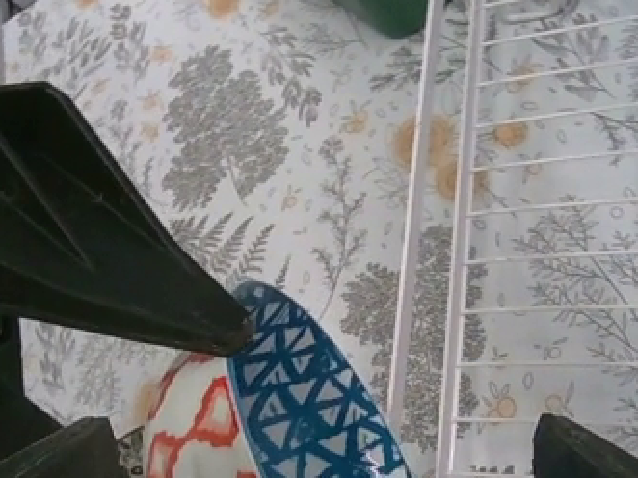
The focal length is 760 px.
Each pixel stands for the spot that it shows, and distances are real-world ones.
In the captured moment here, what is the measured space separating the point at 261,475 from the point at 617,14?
0.397 m

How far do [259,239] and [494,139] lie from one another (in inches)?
6.40

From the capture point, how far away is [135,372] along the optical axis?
50.7 cm

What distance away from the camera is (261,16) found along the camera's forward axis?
0.601 metres

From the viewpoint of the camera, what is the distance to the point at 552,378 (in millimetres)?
377

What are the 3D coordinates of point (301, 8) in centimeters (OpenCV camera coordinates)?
(-1.3, -16.7, 58.2)

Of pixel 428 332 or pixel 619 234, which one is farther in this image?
pixel 428 332

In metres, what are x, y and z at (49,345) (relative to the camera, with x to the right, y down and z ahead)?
(-0.200, 0.080, 0.557)

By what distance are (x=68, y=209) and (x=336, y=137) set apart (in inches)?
13.58

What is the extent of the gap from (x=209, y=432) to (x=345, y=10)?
44.7 cm

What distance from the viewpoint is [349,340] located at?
44.2 centimetres

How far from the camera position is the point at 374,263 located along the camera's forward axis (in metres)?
0.457

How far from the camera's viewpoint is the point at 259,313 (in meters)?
0.220

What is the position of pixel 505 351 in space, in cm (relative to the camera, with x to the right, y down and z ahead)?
(9.9, 6.0, 39.5)

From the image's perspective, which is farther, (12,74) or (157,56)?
(12,74)

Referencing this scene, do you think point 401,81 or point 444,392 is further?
point 401,81

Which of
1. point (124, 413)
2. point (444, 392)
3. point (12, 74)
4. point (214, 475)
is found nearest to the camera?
point (214, 475)

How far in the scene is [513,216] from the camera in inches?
16.81

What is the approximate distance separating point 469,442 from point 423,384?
0.138ft

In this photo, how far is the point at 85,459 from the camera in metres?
0.128

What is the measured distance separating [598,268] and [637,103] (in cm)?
9.9

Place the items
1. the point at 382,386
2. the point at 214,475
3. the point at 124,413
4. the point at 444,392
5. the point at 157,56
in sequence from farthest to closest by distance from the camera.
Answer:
the point at 157,56 > the point at 124,413 > the point at 382,386 > the point at 444,392 > the point at 214,475

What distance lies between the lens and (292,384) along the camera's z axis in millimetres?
223
